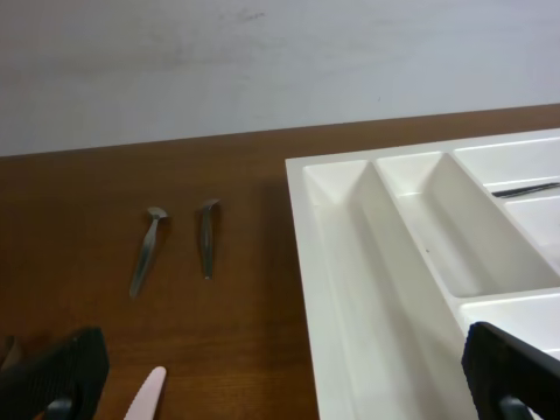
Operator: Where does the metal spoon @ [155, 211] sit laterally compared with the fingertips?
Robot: left by 6.0 inches
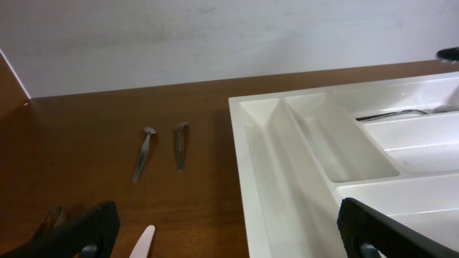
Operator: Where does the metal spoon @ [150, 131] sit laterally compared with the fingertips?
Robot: left by 5.8 inches
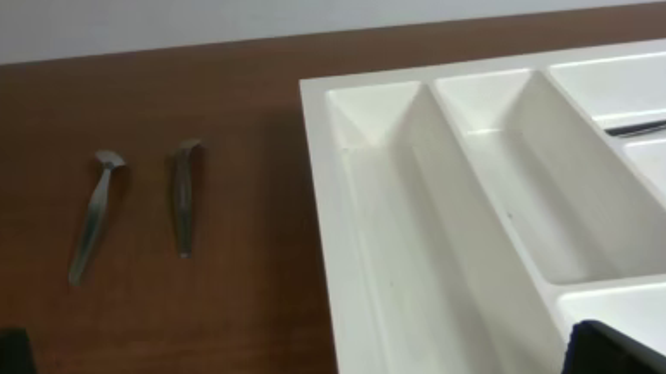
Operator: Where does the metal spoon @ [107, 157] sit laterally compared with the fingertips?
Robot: left by 6.0 inches
